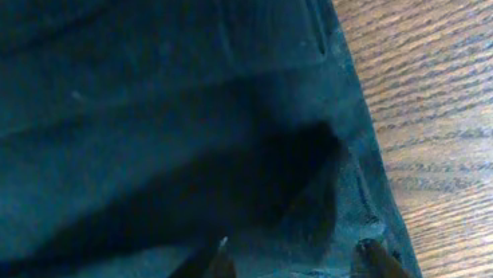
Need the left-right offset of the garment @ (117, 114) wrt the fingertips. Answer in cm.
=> left: 5.7 cm
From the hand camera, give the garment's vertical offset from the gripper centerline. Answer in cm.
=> up: 0.7 cm
